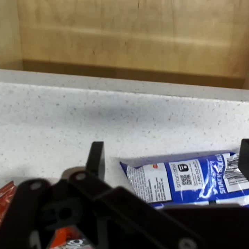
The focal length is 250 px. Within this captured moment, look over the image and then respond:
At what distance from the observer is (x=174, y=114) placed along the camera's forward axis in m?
0.25

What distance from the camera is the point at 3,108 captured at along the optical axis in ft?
0.79

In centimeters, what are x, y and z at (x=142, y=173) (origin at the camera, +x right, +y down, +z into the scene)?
(2.0, 5.3, 27.4)

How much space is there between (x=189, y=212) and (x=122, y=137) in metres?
0.17

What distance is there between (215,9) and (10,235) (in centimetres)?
36.3

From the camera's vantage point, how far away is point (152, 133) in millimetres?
261

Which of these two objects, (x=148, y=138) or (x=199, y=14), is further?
(x=199, y=14)

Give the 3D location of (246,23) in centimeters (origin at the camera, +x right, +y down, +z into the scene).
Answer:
(16.9, -14.0, 35.3)

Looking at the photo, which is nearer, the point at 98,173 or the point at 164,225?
the point at 164,225

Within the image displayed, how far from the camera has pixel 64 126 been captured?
0.25 m

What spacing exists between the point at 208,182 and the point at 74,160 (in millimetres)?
146

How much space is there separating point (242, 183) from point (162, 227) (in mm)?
233

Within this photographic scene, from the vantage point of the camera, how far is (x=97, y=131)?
25.8cm

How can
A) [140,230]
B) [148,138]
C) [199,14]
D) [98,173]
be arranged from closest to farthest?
[140,230] < [98,173] < [148,138] < [199,14]

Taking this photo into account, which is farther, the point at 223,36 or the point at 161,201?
the point at 223,36

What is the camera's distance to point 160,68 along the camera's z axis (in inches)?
15.11

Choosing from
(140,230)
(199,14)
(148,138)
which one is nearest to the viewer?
(140,230)

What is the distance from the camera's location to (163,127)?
10.18 inches

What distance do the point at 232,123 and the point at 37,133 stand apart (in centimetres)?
19.9

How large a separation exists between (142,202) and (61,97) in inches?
6.63

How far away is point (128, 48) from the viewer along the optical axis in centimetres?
36.8

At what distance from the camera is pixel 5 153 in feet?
0.88

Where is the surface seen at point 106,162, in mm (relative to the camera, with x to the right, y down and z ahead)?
(-20, 42, 278)
